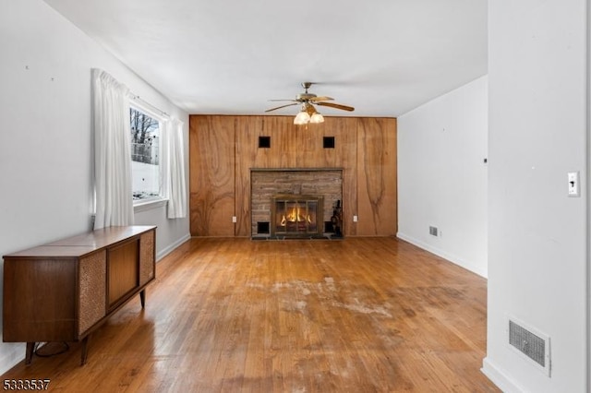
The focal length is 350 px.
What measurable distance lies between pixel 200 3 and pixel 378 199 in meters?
5.55

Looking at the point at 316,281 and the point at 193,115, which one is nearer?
the point at 316,281

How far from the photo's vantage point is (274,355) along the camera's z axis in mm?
2338

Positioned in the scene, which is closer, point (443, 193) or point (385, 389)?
point (385, 389)

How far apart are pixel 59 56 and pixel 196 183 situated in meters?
4.43

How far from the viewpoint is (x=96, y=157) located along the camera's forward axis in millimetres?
3246

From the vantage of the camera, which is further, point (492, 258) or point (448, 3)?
point (448, 3)

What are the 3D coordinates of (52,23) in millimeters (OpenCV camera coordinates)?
(-1905, -1355, 2701)

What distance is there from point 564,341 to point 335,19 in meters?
2.70

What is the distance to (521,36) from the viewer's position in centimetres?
184

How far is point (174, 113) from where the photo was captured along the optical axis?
6.00m

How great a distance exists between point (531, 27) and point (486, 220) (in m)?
3.09

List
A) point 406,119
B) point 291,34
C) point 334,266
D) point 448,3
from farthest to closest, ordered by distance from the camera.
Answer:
point 406,119 > point 334,266 > point 291,34 > point 448,3

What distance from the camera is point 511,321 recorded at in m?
1.92

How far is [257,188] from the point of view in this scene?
7191mm

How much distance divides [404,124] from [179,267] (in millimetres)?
5041

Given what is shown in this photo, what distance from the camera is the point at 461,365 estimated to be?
87.6 inches

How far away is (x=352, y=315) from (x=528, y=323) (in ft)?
4.90

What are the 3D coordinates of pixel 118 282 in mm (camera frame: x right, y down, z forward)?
(-1398, 683, 2729)

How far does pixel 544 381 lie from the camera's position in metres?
1.67

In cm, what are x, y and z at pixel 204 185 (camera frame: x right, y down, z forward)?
(-188, -22, 715)

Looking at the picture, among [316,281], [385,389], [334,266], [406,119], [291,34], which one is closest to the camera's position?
[385,389]

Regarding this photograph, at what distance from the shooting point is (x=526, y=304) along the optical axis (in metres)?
1.80
